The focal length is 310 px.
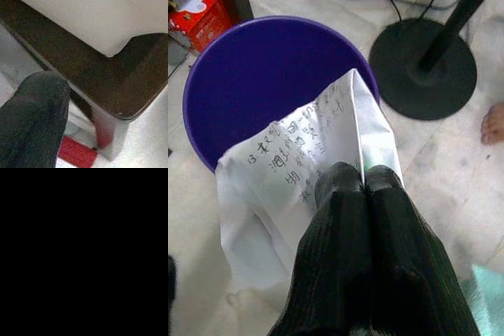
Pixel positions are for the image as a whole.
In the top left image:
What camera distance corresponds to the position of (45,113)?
0.081 meters

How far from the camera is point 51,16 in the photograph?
13.01 inches

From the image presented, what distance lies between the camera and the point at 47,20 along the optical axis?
37.4cm

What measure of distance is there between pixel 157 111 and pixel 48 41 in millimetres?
480

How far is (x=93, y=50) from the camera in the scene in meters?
0.361

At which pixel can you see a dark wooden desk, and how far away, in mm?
[121, 83], 348 mm

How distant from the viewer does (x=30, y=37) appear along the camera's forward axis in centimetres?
36.6

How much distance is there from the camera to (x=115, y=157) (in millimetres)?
730

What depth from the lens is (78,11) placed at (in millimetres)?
263

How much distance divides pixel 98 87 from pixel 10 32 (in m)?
0.120

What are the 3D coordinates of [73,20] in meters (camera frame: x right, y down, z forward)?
(-0.010, -0.060, 0.296)

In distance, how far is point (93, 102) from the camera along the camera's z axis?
345mm

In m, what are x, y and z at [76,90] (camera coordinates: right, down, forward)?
(-0.008, 0.007, 0.356)

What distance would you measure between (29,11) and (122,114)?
16.4cm
